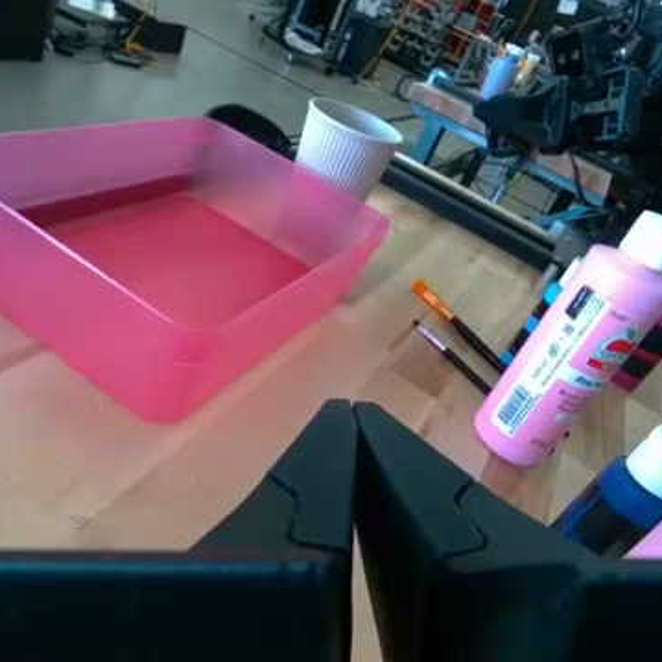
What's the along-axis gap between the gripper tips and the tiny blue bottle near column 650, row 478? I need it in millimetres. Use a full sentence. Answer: In the pointing direction, the distance still to close between the jaws and the tiny blue bottle near column 650, row 478 is 123 mm.
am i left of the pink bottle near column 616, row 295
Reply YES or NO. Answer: YES
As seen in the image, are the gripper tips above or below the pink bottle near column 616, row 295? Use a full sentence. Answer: In the image, the gripper tips are below the pink bottle near column 616, row 295.
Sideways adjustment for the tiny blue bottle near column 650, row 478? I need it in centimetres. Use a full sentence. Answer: The lateral move that lines the hand up with the tiny blue bottle near column 650, row 478 is 14 cm to the right.
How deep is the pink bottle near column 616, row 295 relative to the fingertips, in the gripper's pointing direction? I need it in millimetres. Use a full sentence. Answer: The gripper's remaining advance to be level with the pink bottle near column 616, row 295 is 203 mm.
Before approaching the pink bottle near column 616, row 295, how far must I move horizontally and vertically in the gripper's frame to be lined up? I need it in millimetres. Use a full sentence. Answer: Move the gripper 157 mm to the right and 31 mm down.
